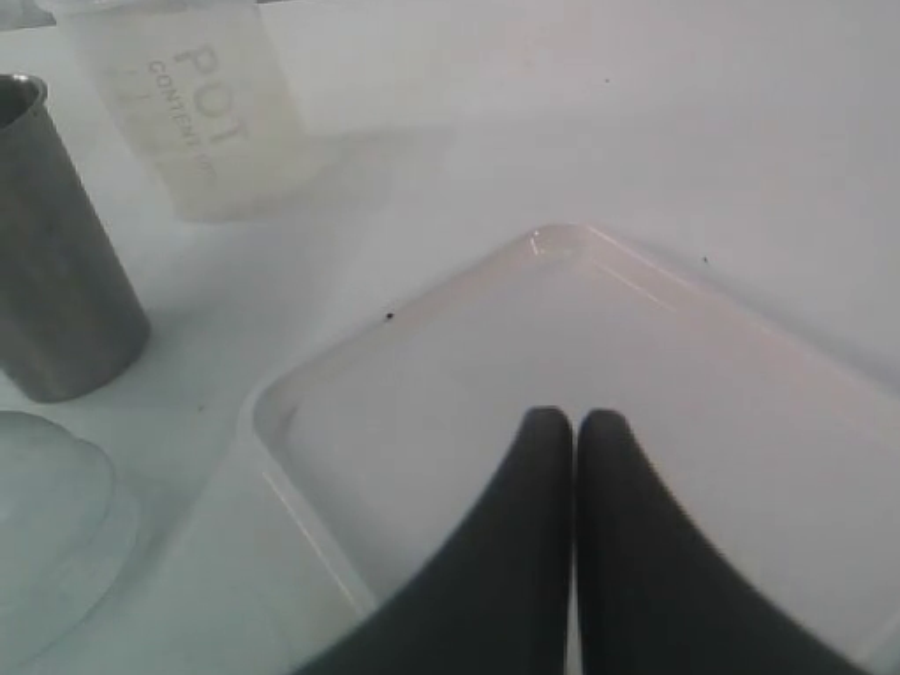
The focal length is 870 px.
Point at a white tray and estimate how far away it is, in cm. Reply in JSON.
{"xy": [848, 504], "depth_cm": 28.5}
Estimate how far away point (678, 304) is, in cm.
37.2
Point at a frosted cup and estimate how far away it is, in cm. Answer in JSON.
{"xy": [154, 4], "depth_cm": 41.9}
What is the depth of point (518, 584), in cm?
7.5
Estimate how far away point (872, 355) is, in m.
0.336
